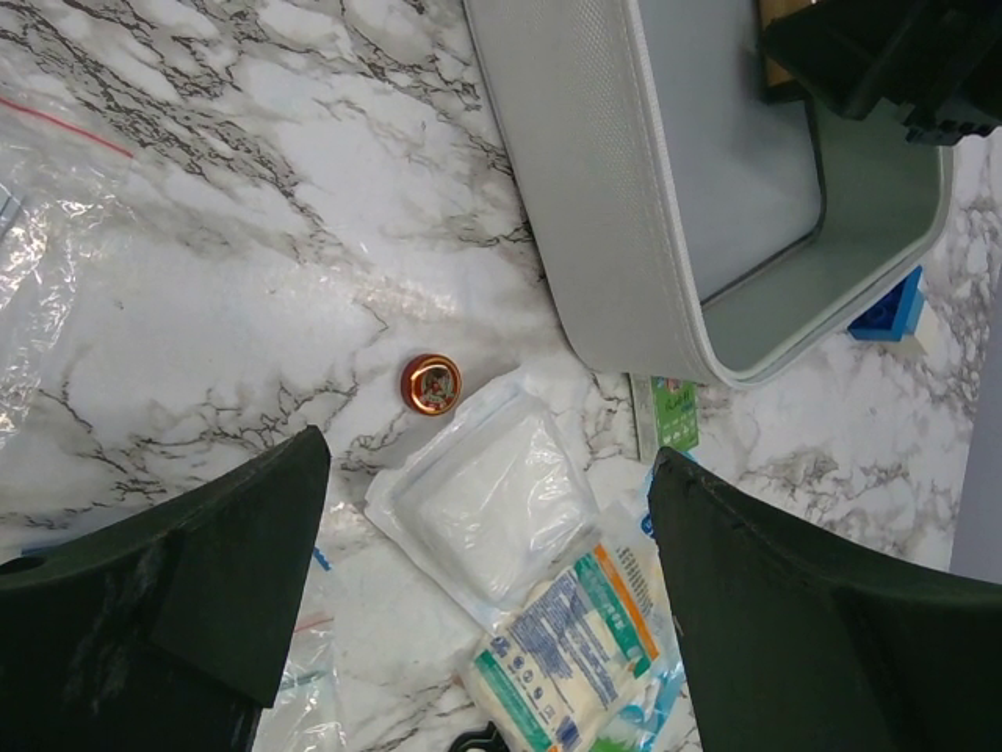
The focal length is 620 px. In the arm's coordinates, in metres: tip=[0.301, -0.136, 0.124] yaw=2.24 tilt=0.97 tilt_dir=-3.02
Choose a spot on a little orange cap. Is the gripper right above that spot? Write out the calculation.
Little orange cap: at (431, 383)
Spot straight below the gripper: (319, 411)
Gap right in the image ≈ 0.045 m
Gap up in the image ≈ 0.008 m
Image right, in the arm's axes = (cos(yaw), sin(yaw)) = (cos(2.24), sin(2.24)) = (-0.620, 0.784)
Image up, in the arm's axes = (-sin(yaw), cos(yaw)) = (-0.784, -0.620)
Move = gap right × image right + gap up × image up = 0.045 × (-0.620, 0.784) + 0.008 × (-0.784, -0.620) = (-0.034, 0.030) m
New position = tip + move = (0.301, -0.136) + (-0.034, 0.030) = (0.267, -0.106) m
Distance to move = √((-0.034)² + 0.030²) = 0.045 m
Lined up (within 0.02 m)? 0.045 ≥ 0.02, so no
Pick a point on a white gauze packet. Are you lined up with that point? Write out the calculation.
White gauze packet: at (486, 525)
Spot straight below the gripper: (319, 411)
Gap right in the image ≈ 0.061 m
Gap up in the image ≈ -0.052 m
Image right, in the arm's axes = (cos(yaw), sin(yaw)) = (cos(2.24), sin(2.24)) = (-0.620, 0.784)
Image up, in the arm's axes = (-sin(yaw), cos(yaw)) = (-0.784, -0.620)
Move = gap right × image right + gap up × image up = 0.061 × (-0.620, 0.784) + (-0.052) × (-0.784, -0.620) = (0.003, 0.080) m
New position = tip + move = (0.301, -0.136) + (0.003, 0.080) = (0.304, -0.056) m
Distance to move = √(0.003² + 0.080²) = 0.080 m
Lined up (within 0.02 m)? 0.080 ≥ 0.02, so no
